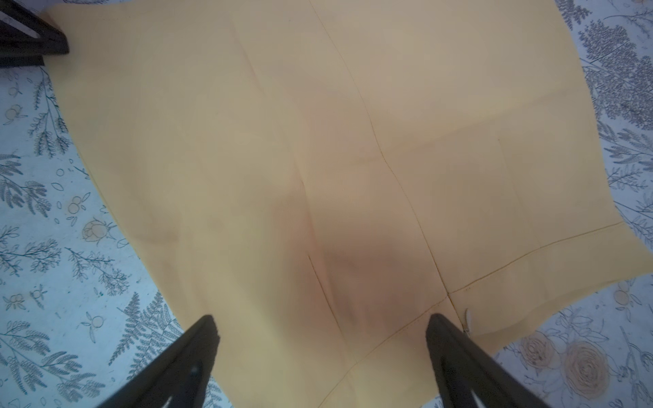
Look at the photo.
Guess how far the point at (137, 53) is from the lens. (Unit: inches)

8.3 in

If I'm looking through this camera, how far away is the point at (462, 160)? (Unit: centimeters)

20.8 cm

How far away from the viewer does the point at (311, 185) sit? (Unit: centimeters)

19.8 cm

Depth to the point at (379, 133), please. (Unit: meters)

0.208 m

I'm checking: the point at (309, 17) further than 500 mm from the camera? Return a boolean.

False

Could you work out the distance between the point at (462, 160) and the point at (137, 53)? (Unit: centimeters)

31.2 cm

